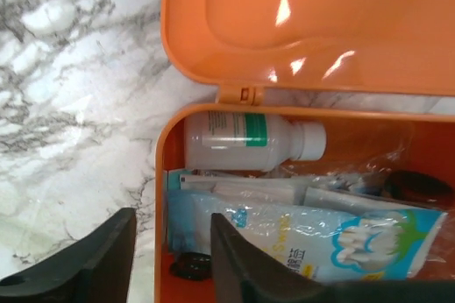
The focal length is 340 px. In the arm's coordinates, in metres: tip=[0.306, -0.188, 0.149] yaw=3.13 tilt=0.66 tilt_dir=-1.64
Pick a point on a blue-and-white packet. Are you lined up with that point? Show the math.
Blue-and-white packet: at (340, 240)
Spot straight below the gripper: (169, 169)
Gap right in the picture ≈ 0.116 m
Gap up in the picture ≈ -0.042 m
Picture right, in the arm's axes = (cos(yaw), sin(yaw)) = (cos(3.13), sin(3.13)) = (-1.000, 0.012)
Picture up, in the arm's axes = (-sin(yaw), cos(yaw)) = (-0.012, -1.000)
Move = gap right × picture right + gap up × picture up = 0.116 × (-1.000, 0.012) + (-0.042) × (-0.012, -1.000) = (-0.115, 0.043) m
New position = tip + move = (0.306, -0.188) + (-0.115, 0.043) = (0.191, -0.145) m
Distance to move = √((-0.115)² + 0.043²) = 0.123 m
Lined up (within 0.02 m)? 0.123 ≥ 0.02, so no
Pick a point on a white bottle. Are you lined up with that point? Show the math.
White bottle: at (252, 139)
Spot straight below the gripper: (169, 169)
Gap right in the picture ≈ 0.058 m
Gap up in the picture ≈ 0.026 m
Picture right, in the arm's axes = (cos(yaw), sin(yaw)) = (cos(3.13), sin(3.13)) = (-1.000, 0.012)
Picture up, in the arm's axes = (-sin(yaw), cos(yaw)) = (-0.012, -1.000)
Move = gap right × picture right + gap up × picture up = 0.058 × (-1.000, 0.012) + 0.026 × (-0.012, -1.000) = (-0.058, -0.025) m
New position = tip + move = (0.306, -0.188) + (-0.058, -0.025) = (0.248, -0.213) m
Distance to move = √((-0.058)² + (-0.025)²) = 0.063 m
Lined up (within 0.02 m)? 0.063 ≥ 0.02, so no
